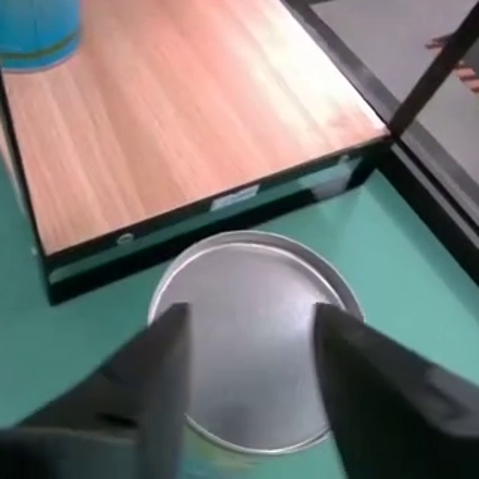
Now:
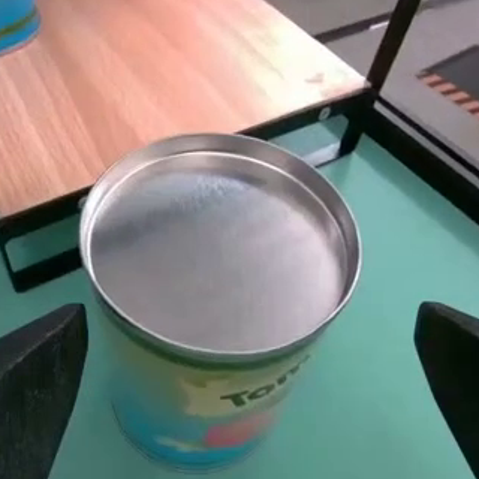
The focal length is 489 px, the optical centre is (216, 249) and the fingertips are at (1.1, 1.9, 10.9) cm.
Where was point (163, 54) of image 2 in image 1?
[198, 81]
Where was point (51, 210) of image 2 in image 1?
[92, 244]
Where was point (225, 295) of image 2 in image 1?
[248, 392]
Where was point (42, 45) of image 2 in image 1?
[83, 59]
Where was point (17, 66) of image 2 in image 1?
[60, 84]
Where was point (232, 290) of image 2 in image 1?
[255, 388]
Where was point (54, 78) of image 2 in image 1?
[95, 100]
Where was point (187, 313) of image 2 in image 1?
[220, 404]
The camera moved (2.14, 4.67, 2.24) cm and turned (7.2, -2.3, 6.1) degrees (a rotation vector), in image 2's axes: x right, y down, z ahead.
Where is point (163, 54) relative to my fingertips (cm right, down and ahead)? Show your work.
In image 1: (198, 81)
Lens distortion: small
With the camera's turn undone = (198, 81) rotated by (-7.2, 2.3, -6.1) degrees = (204, 149)
Disparity in y = 149 - 54 = 95 px
Pixels from centre = 149 - 249 = -100 px
Depth = (focal length * move down - pixels from centre * move ahead) / disparity = (489 * 4.67 - (-100) * 2.24) / 95 = (2283.63 - (-224)) / 95 = 2507.63 / 95 = 26.4 cm
Right of the camera = (x - centre x) * depth / focal length = (163 - 216) * 26.4 / 489 = -2.9 cm
Down from the camera = (y - centre y) * depth / focal length = (54 - 249) * 26.4 / 489 = -10.5 cm
From the fingertips = (right, down, depth) - fingertips = (-2.9, -10.5, 26.4) - (1.1, 1.9, 10.9) = (-4.0, -12.4, 15.5) cm
If I closed now, would that point be between the fingertips? no
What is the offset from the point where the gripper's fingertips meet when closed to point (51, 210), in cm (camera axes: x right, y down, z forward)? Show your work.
In image 1: (92, 244)
Lens distortion: small
With the camera's turn undone = (92, 244) rotated by (-7.2, 2.3, -6.1) degrees = (115, 318)
Disparity in y = 318 - 210 = 108 px
Pixels from centre = 318 - 249 = 69 px
Depth = (focal length * move down - pixels from centre * move ahead) / disparity = (489 * 4.67 - 69 * 2.24) / 108 = (2283.63 - 154.56) / 108 = 2129.07 / 108 = 19.7 cm
Right of the camera = (x - centre x) * depth / focal length = (51 - 216) * 19.7 / 489 = -6.6 cm
Down from the camera = (y - centre y) * depth / focal length = (210 - 249) * 19.7 / 489 = -1.6 cm
From the fingertips = (right, down, depth) - fingertips = (-6.6, -1.6, 19.7) - (1.1, 1.9, 10.9) = (-7.7, -3.5, 8.8) cm
If I closed now, would that point be between the fingertips? no
